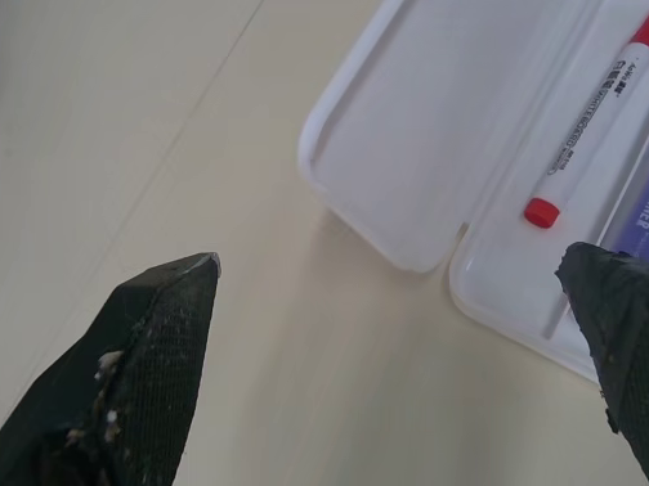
- Give the depth of the red marker seen at column 603, row 94 relative to the camera. Answer in mm. Roughly is fine. Spell it out.
- Two hundred twenty-one millimetres.
- Can you measure the spot at column 432, row 467 to the red marker seen at column 603, row 94? Answer in mm. Roughly is fine. Spell it out.
- One hundred seventy-nine millimetres.
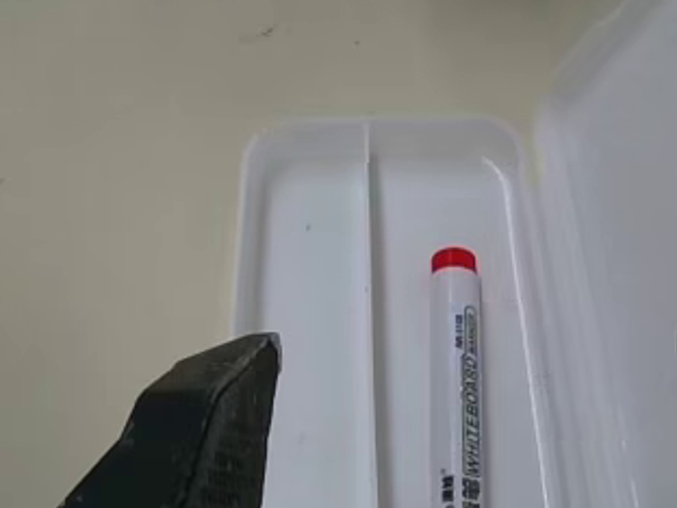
- Give the depth of the spot at column 493, row 396 relative to the camera. Answer in mm. Roughly is fine. Spell it out.
- Two hundred thirty-two millimetres.
- Can you measure the spot at column 602, row 383 to the spot at column 387, row 276? Answer in mm. Roughly is fine. Spell it out.
- Sixty-nine millimetres.
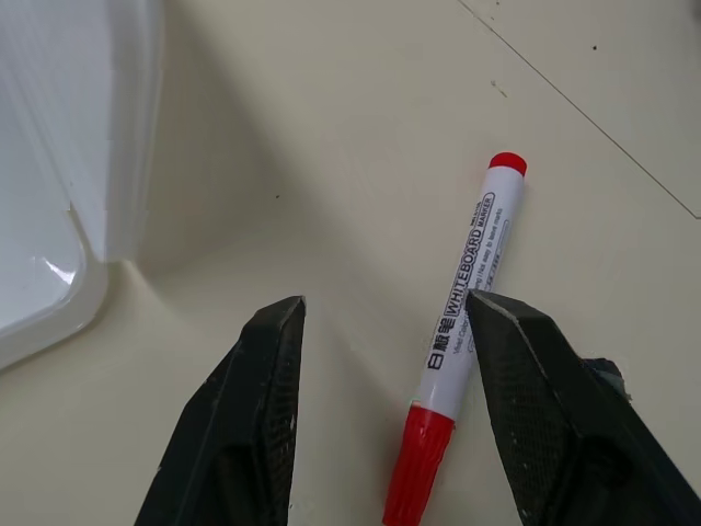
- Give the depth of the spot at column 479, row 207 relative to the camera. Answer in mm. Roughly is fine. Spell it out.
- One hundred sixty-one millimetres.
- Can you measure the spot at column 620, row 398 to the red marker seen at column 460, row 328? Answer in mm. Roughly is fine. Spell it out.
- Seventy-five millimetres.
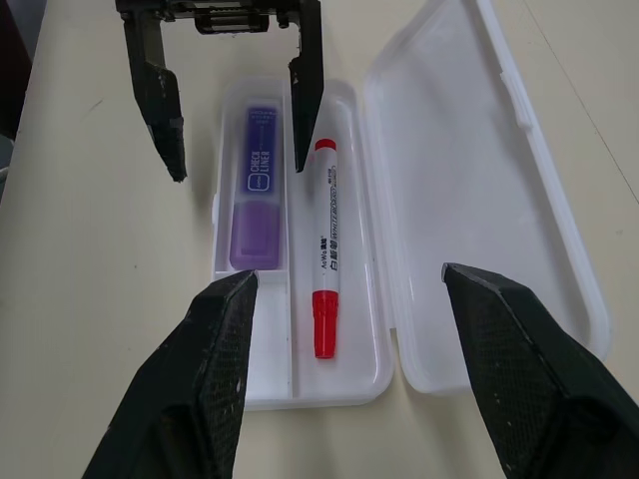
- Give the depth of the red marker seen at column 325, row 244 relative to the camera. Answer in mm. Roughly is fine. Spell it out.
- Two hundred thirteen millimetres.
- Can you measure the pencil case seen at column 478, row 190 to the red marker seen at column 325, row 244? Answer in mm. Roughly is fine. Spell it out.
- Eighty-one millimetres.
